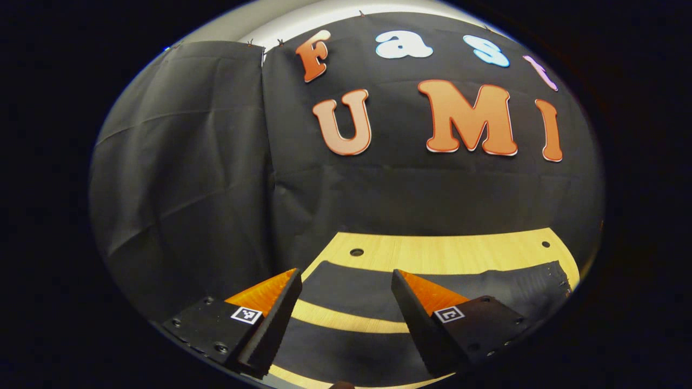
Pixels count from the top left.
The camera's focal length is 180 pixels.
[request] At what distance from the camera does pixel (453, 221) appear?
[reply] 59.5cm
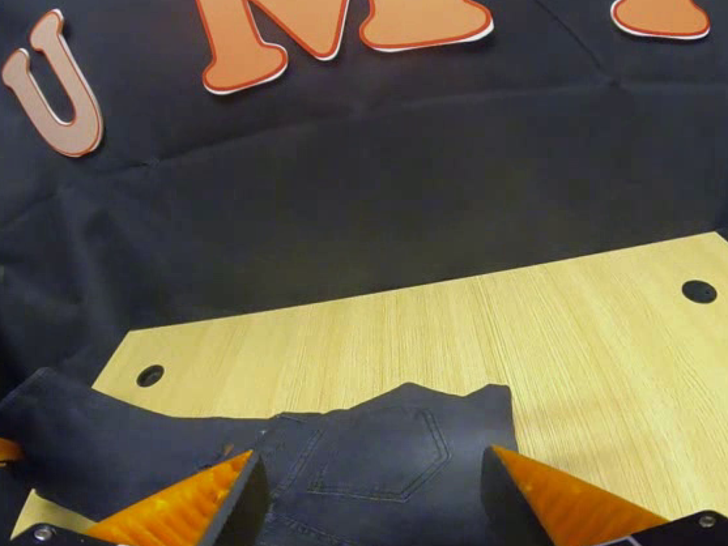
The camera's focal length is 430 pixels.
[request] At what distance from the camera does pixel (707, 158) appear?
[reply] 43.9cm
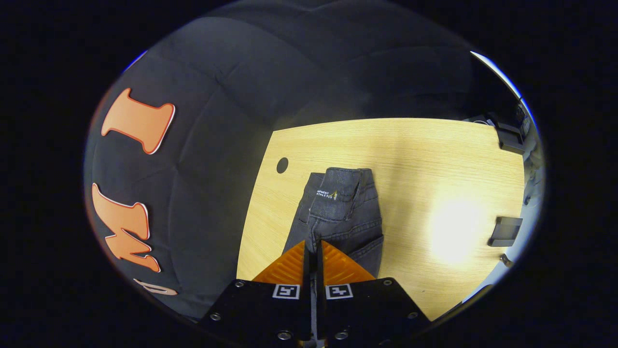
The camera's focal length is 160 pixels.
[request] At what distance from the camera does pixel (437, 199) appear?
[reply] 19.0cm
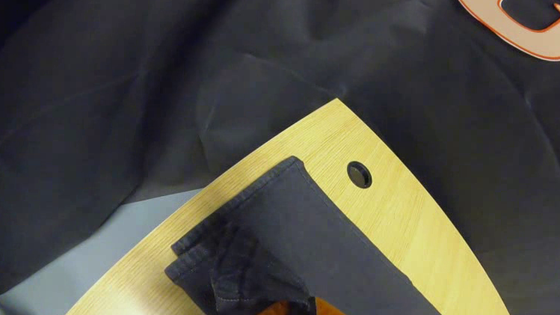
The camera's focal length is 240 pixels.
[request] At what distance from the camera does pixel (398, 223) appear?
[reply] 39.0cm
